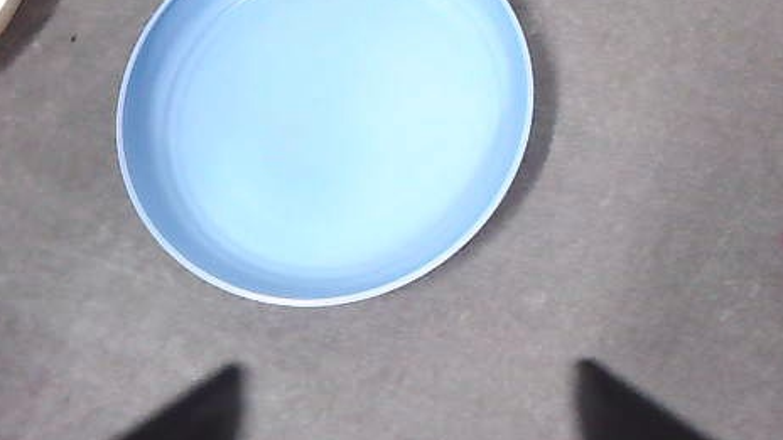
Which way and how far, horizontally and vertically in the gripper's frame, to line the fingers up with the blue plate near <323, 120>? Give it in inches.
Left: 1.6 inches and down: 1.0 inches.
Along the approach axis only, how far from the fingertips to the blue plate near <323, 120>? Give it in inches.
10.3 inches.
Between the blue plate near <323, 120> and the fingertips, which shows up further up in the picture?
The blue plate near <323, 120>.
